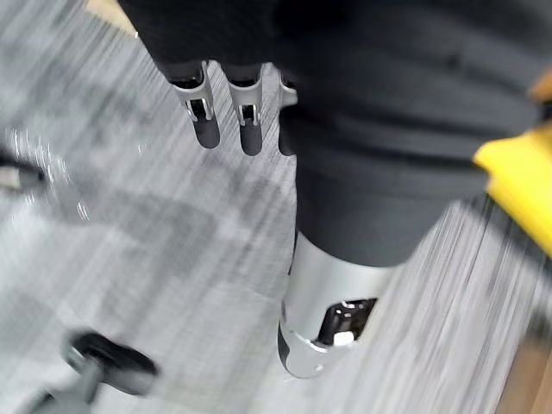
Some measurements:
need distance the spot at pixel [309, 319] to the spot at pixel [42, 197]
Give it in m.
0.615
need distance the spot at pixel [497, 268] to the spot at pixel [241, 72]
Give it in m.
1.013
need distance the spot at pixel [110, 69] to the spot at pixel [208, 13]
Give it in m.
0.613
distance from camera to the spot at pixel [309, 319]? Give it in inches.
4.6
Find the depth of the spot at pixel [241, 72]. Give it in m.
0.126
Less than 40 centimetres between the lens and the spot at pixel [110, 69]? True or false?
False.
